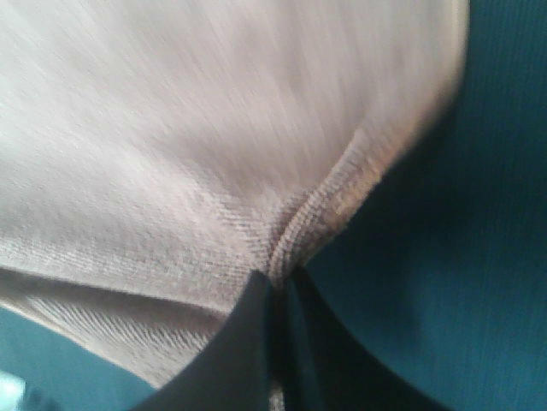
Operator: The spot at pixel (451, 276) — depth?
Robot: 14.3 centimeters
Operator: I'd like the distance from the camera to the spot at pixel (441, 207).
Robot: 13.7 centimeters
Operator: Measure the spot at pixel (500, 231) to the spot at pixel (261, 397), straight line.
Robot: 10.0 centimeters
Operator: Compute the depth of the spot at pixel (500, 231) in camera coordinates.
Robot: 13.1 centimeters
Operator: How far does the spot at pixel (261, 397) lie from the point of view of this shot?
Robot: 6.4 centimeters
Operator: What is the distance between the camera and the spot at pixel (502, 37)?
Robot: 11.5 centimeters
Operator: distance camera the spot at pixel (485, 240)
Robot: 13.4 centimeters
